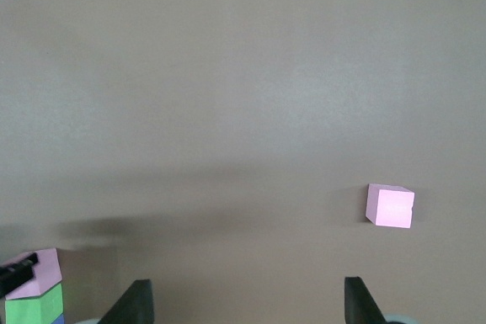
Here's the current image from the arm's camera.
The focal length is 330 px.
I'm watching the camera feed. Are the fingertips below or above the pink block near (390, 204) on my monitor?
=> below
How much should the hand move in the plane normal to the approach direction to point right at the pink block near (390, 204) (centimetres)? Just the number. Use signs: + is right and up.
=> 21.4, -5.2
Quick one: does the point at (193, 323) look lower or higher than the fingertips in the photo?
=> lower
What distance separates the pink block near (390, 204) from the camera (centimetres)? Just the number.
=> 54.6
